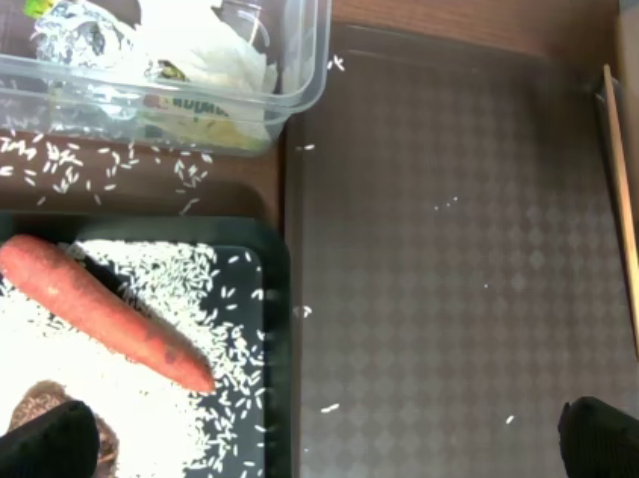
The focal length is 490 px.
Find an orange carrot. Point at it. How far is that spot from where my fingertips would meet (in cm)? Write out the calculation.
Where the fingertips would meet: pixel (326, 425), depth ≈ 9.5 cm
Orange carrot: pixel (56, 282), depth ≈ 25.4 cm
Forward = object depth - fingertip depth = 25.4 - 9.5 = 15.9 cm
Right of the fingertips ≈ -14.1 cm
Down from the fingertips ≈ -1.8 cm
Total distance = √(forward² + right² + down²) = √(15.9² + (-14.1)² + (-1.8)²) = 21.3 cm
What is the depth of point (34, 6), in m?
0.247
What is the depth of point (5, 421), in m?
0.259
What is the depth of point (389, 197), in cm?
34.3
